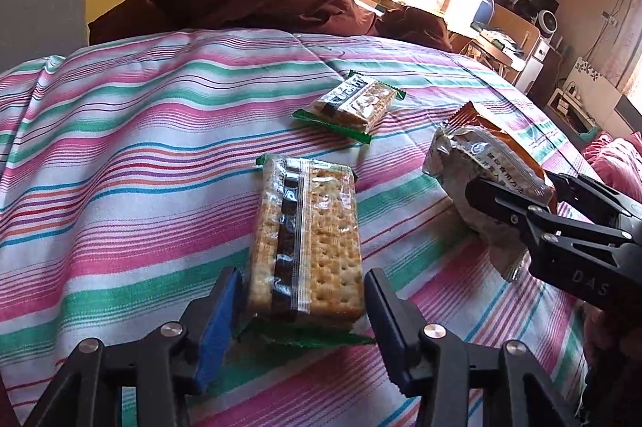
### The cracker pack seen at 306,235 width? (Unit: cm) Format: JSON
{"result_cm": 4.7}

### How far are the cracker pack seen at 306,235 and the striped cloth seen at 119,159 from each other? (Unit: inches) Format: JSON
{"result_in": 4.4}

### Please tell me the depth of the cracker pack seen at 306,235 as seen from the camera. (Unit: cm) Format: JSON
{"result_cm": 12.7}

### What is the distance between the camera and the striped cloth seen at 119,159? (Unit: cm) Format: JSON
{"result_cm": 13.8}

